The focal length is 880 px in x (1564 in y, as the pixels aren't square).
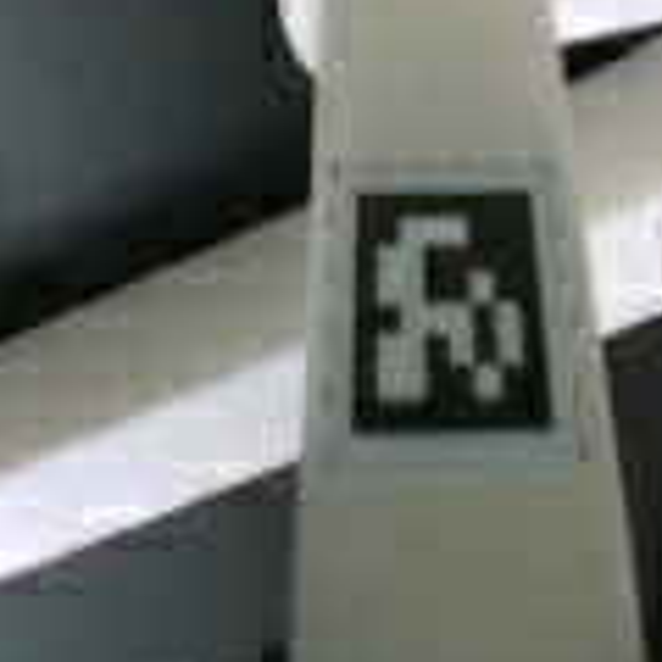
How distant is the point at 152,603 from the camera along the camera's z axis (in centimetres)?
29.7

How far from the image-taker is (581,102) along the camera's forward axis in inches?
8.08

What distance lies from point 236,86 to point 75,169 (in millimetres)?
44

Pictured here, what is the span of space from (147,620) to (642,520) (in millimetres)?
163

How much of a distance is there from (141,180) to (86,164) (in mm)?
14

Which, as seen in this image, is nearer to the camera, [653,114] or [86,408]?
[653,114]

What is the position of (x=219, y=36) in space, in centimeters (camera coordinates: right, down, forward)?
(-2.6, -3.9, 21.0)

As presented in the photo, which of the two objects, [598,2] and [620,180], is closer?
[598,2]

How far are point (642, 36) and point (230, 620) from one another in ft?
0.564

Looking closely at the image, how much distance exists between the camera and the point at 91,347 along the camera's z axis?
23.7 cm

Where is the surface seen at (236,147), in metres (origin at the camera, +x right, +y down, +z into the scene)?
(-0.024, -0.026, 0.223)

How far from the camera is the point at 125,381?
0.227 meters

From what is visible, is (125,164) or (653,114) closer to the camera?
(653,114)

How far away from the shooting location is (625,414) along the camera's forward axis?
0.836 ft

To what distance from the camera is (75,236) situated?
0.776 ft

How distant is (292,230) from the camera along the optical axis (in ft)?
0.741

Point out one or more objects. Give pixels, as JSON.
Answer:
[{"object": "held leg", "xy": [453, 303]}]

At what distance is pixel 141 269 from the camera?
0.787 ft
